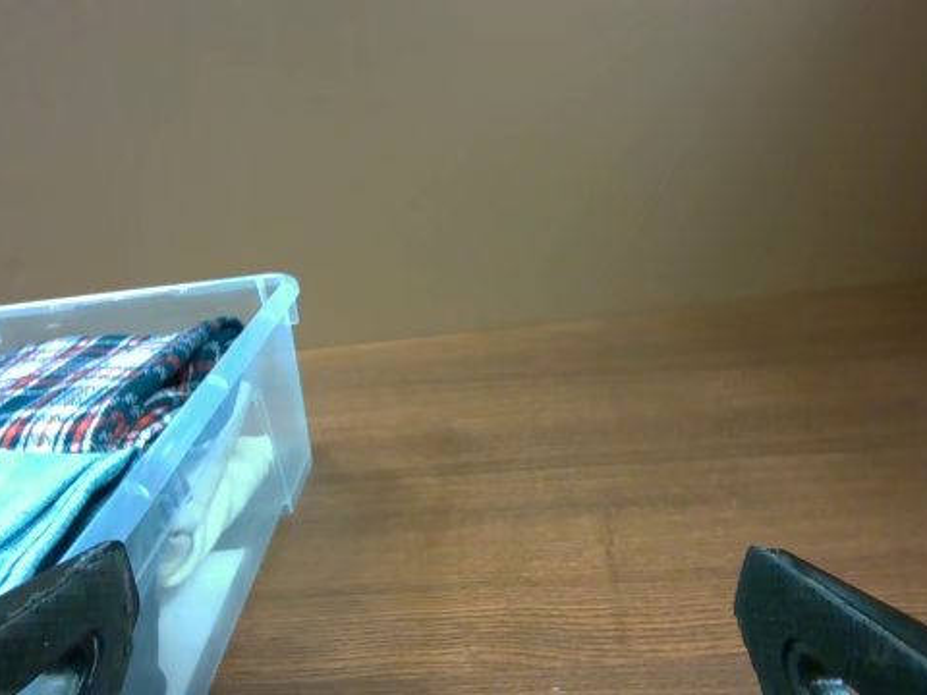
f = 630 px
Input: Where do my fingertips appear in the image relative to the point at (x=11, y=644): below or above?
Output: In the image, the fingertips are above the point at (x=11, y=644).
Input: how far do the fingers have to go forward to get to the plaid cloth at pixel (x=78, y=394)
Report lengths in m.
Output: 0.206 m or so.
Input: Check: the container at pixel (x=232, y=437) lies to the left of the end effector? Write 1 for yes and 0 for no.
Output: 1
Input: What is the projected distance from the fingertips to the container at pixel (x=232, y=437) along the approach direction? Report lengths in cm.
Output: The container at pixel (x=232, y=437) is 19.3 cm ahead.
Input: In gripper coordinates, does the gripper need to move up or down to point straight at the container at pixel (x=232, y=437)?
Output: In the gripper's own frame, pointing straight at the container at pixel (x=232, y=437) requires the gripper to move down.
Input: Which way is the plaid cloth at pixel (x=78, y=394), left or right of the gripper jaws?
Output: Left, I think.
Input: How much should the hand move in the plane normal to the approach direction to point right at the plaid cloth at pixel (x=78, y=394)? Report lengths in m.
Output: Move the gripper 0.193 m to the left and 0.084 m down.
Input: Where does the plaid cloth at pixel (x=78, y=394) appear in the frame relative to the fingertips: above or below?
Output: In the frame, the plaid cloth at pixel (x=78, y=394) is above the fingertips.
